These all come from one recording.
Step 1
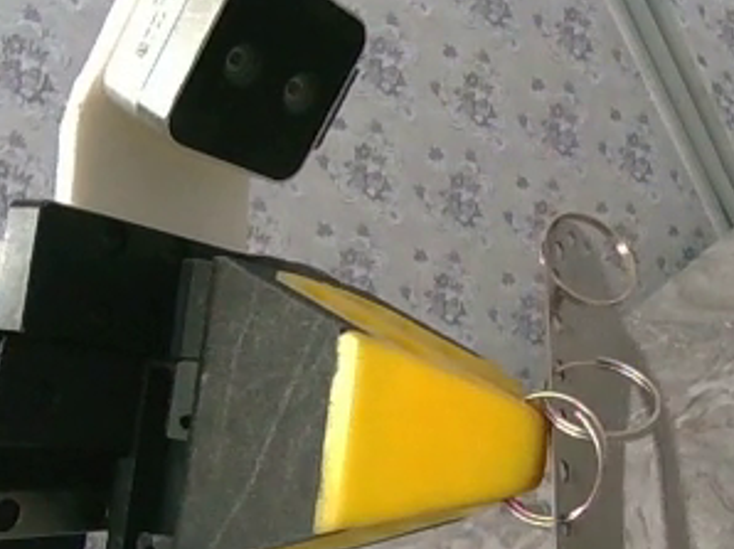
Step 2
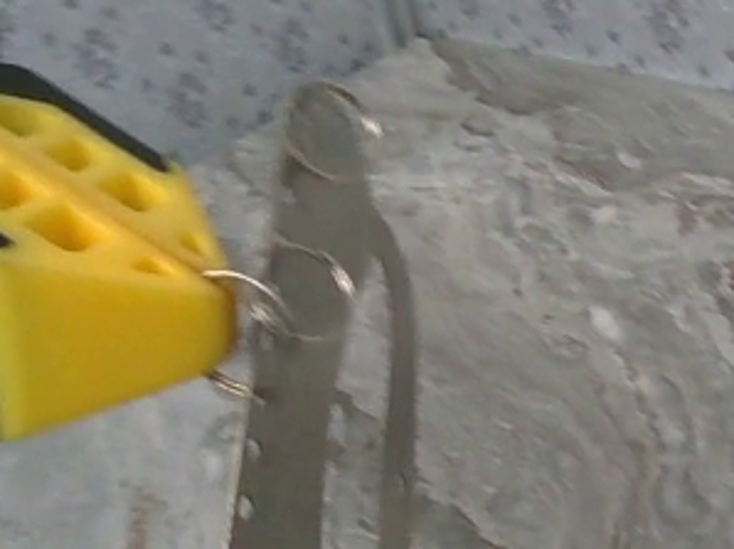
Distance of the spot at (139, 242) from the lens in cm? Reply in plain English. The spot at (139, 242) is at a depth of 17.1 centimetres.
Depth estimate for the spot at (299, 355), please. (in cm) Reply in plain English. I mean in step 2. Relative to the camera, the spot at (299, 355) sits at a depth of 18.0 centimetres.
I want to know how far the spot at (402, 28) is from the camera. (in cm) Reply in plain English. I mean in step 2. From the lens, the spot at (402, 28) is about 99.2 centimetres away.
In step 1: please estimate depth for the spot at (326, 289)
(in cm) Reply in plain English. As far as I can tell, the spot at (326, 289) is 20.1 centimetres from the camera.
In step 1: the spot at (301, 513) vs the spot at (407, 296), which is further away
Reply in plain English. Of the spot at (301, 513) and the spot at (407, 296), the one with the larger depth is the spot at (407, 296).
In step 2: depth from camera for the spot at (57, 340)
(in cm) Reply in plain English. The range from the camera to the spot at (57, 340) is 16.2 centimetres.
